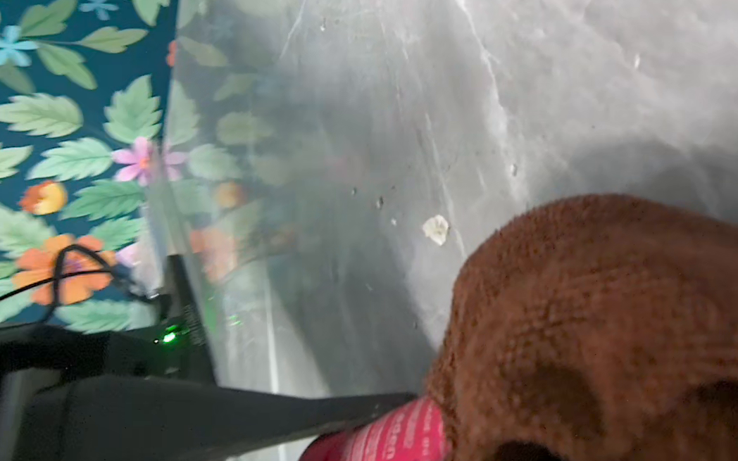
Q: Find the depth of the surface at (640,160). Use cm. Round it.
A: It's 8 centimetres away.
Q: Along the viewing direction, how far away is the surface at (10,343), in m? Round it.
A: Approximately 0.16 metres.
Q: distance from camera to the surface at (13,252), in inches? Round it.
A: Around 27 inches.
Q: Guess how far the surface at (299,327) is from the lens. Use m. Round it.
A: 0.23 metres, roughly.
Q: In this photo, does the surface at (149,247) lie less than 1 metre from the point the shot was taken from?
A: yes
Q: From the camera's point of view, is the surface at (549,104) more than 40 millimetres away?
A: yes
